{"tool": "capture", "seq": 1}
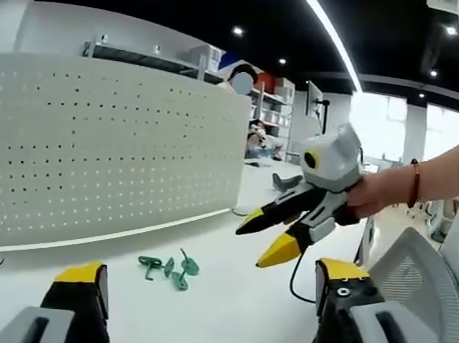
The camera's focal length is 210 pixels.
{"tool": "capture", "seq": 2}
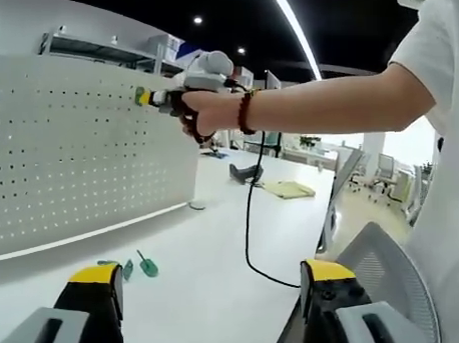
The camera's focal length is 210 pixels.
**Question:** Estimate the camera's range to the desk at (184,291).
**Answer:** 12.2 inches

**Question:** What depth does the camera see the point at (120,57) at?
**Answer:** 90.4 inches

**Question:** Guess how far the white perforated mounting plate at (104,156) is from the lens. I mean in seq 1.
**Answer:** 14.1 inches

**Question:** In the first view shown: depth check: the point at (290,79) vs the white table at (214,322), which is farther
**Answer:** the point at (290,79)

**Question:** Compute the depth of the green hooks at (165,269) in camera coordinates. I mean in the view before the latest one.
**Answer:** 12.8 inches

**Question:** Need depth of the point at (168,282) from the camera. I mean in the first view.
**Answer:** 12.5 inches

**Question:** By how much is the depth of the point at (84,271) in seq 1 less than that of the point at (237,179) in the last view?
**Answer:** 38.3 inches

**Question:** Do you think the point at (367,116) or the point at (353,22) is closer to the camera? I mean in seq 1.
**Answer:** the point at (353,22)

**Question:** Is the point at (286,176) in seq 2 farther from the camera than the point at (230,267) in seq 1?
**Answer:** yes

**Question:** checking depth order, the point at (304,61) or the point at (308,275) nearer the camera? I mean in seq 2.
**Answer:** the point at (308,275)

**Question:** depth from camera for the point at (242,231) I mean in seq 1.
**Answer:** 11.2 inches

